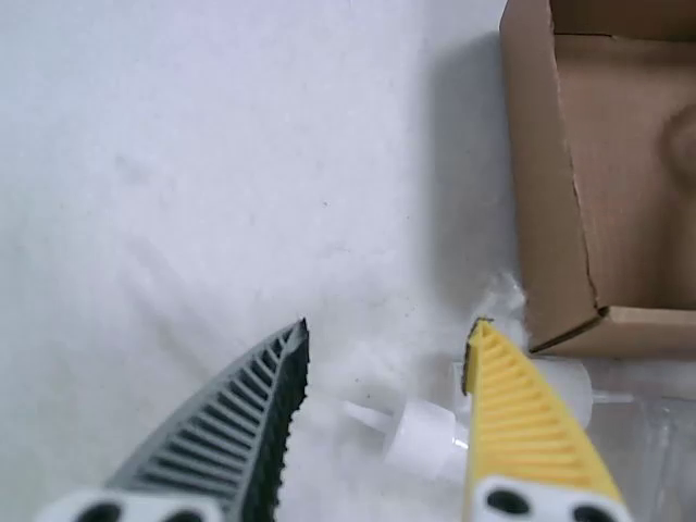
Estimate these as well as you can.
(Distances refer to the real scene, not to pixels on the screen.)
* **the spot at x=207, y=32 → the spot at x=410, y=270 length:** 175 mm
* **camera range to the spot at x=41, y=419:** 200 mm
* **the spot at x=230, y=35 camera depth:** 269 mm
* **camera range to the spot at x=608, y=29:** 250 mm
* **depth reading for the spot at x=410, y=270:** 220 mm
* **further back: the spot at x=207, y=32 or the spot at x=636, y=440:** the spot at x=207, y=32
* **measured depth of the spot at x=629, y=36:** 253 mm
